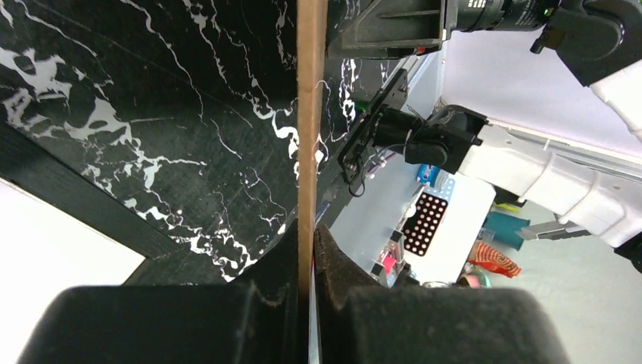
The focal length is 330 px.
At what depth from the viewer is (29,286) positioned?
190mm

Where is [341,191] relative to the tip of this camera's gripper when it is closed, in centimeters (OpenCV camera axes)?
(4.2, -0.8, 35.8)

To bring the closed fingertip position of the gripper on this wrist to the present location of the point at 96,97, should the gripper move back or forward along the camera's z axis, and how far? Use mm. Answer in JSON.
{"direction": "forward", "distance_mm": 32}

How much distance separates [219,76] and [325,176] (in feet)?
0.76

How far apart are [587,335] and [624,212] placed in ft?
7.90

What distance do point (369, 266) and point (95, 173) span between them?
0.73 metres

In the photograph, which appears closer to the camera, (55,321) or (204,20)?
(55,321)

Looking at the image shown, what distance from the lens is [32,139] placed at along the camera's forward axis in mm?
165

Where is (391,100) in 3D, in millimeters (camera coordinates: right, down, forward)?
(122, -135, 519)

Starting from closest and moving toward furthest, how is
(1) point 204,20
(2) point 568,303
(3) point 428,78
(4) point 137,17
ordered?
(4) point 137,17 → (1) point 204,20 → (3) point 428,78 → (2) point 568,303

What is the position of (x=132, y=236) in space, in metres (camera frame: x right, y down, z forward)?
(-0.131, 0.037, 0.234)

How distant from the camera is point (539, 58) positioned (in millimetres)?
577

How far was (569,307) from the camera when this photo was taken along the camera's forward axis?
7.059 ft

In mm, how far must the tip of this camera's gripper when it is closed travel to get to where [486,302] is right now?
119

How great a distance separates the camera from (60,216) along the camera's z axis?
0.19 meters

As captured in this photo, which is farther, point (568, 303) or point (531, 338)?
point (568, 303)

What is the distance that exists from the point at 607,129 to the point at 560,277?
2.12m

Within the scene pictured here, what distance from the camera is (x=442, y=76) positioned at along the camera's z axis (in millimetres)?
724

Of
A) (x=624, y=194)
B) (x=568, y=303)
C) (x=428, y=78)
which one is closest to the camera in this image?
(x=624, y=194)

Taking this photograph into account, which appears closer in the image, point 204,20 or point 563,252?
point 204,20

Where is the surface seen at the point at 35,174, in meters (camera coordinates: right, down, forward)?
(-0.148, -0.006, 0.171)

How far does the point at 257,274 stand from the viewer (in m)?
0.08

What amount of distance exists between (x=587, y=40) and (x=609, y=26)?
0.01 meters

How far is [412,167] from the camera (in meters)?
0.81

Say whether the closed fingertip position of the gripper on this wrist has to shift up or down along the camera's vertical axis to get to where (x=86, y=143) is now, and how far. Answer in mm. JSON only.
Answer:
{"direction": "up", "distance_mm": 42}

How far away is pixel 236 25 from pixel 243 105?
6.2cm

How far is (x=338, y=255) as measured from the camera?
99 mm
